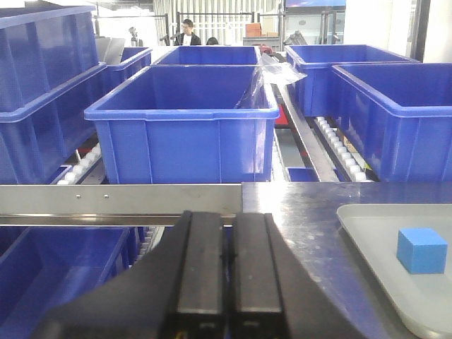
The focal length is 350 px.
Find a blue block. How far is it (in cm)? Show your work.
Pixel: (421, 250)
Edge pixels: (421, 227), (421, 273)
Span in pixels = 273 - 227 = 46 px
Physical span ≈ 4.9 cm
Depth = focal length * physical span / span in pixels = 350 * 4.9 / 46 = 37.3 cm
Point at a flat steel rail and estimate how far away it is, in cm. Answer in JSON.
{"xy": [121, 200], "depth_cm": 69.4}
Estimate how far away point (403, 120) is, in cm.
61.2
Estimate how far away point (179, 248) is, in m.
0.094
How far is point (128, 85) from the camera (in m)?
0.844
